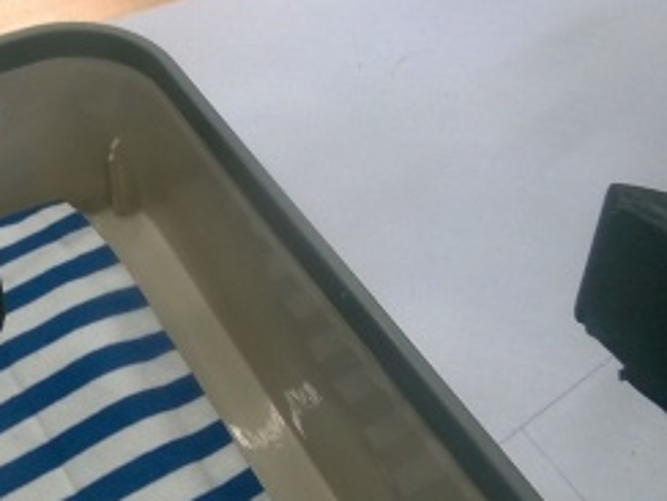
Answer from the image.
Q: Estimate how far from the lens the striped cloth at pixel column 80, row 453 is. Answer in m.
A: Estimated at 0.170 metres.
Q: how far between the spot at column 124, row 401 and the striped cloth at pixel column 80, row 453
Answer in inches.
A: Just about 0.8 inches.
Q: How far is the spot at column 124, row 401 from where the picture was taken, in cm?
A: Depth: 17.8 centimetres.
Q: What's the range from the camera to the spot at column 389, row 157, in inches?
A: 12.1 inches or so.
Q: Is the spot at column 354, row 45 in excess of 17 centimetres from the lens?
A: yes
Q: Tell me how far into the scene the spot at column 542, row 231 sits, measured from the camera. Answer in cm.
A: About 29.9 centimetres.
